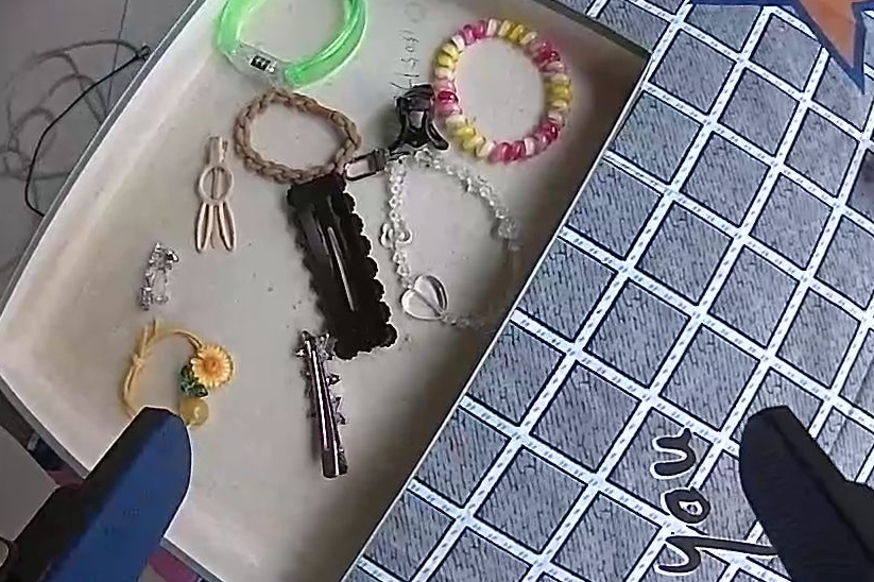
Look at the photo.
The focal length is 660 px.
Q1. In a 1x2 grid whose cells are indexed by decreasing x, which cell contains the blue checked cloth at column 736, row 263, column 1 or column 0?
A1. column 0

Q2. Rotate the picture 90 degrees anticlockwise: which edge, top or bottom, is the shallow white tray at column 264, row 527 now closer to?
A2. bottom

